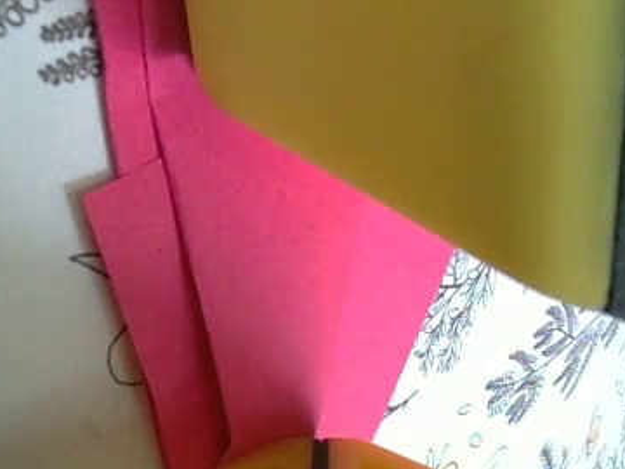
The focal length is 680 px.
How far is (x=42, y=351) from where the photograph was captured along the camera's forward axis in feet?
0.20

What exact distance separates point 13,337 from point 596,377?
7.27 inches

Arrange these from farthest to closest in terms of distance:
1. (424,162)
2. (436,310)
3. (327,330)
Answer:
(436,310), (327,330), (424,162)

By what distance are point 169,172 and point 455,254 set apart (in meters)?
0.07

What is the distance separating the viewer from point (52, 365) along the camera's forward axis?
64 mm

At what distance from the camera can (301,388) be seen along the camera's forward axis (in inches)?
3.55

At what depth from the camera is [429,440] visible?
0.13 meters

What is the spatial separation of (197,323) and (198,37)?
32 mm

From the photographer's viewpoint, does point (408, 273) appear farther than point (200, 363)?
Yes

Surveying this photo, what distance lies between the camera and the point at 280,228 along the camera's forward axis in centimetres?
8.1

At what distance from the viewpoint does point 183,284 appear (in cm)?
7.3

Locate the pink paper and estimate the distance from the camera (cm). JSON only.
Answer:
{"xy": [266, 273], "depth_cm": 8.1}

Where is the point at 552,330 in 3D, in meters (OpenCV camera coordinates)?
(0.059, 0.024, 0.166)

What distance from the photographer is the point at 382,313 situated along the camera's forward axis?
0.337 feet

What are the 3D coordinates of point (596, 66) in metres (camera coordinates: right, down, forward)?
(0.015, -0.009, 0.037)

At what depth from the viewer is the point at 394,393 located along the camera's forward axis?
113 mm

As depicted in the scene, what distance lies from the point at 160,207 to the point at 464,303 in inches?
2.93

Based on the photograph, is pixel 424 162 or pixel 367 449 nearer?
pixel 424 162
